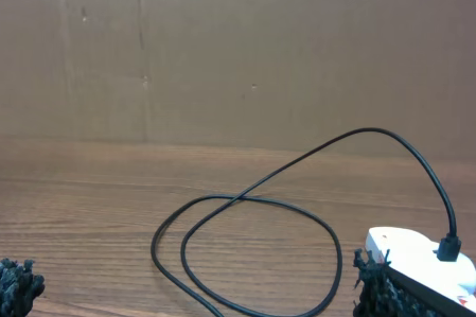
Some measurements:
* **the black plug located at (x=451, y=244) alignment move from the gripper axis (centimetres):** right 20, down 11
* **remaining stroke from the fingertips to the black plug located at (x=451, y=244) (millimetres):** 150
